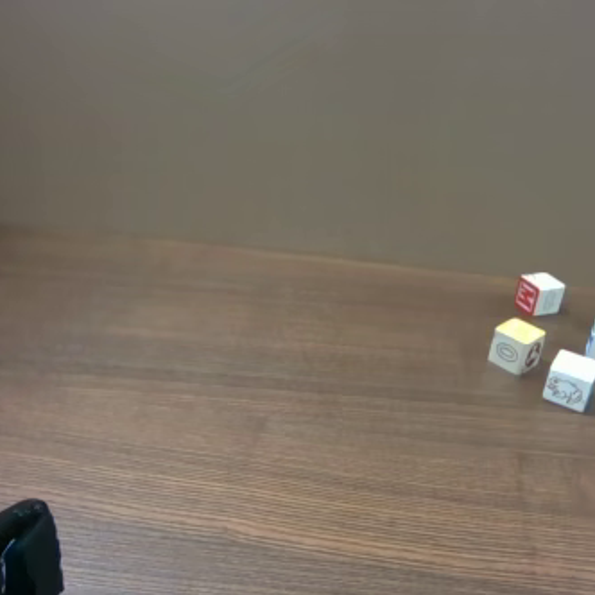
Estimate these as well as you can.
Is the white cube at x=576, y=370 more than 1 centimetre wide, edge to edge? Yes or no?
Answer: Yes
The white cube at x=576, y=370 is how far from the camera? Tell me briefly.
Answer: 41.1 centimetres, roughly.
